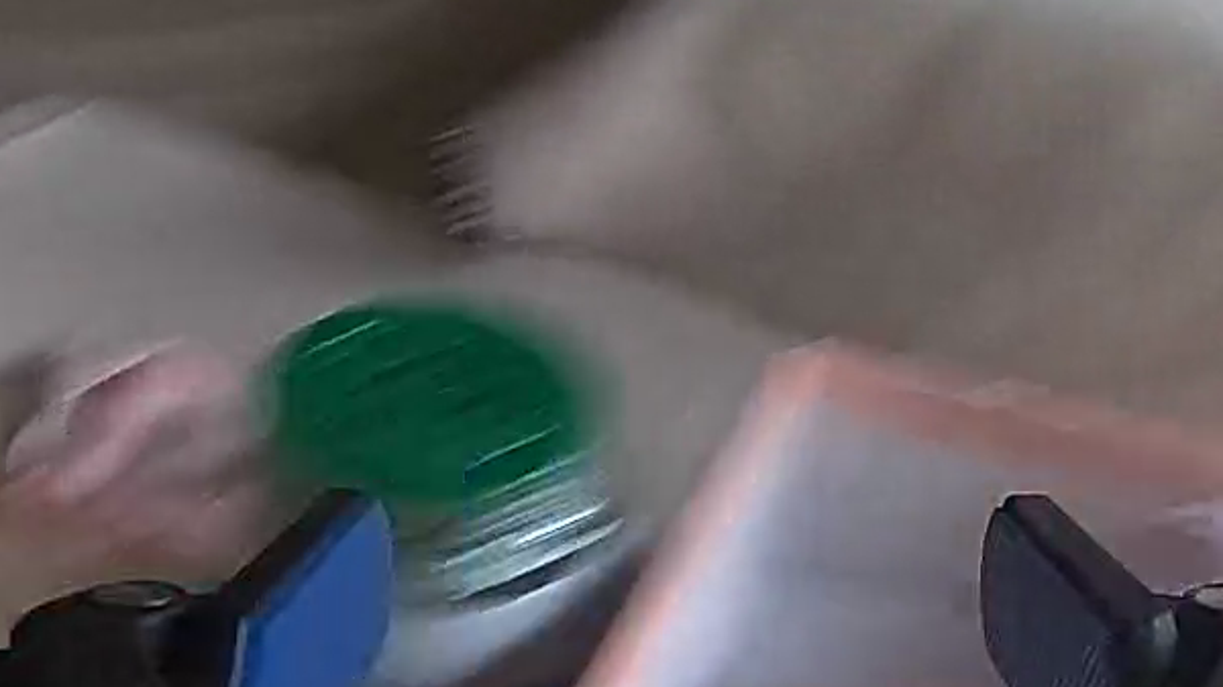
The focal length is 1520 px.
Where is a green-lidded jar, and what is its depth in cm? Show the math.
Position in the image: (459, 420)
Endpoints: (301, 482), (591, 408)
Apparent size = sqrt((591 - 301)**2 + (482 - 408)**2) = 299 px
Real size ~ 5.5 cm
Distance from the camera = focal length * real size / apparent size = 1520 * 5.5 / 299 = 28.0 cm
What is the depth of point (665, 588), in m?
0.258
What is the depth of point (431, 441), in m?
0.266
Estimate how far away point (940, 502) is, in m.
0.332
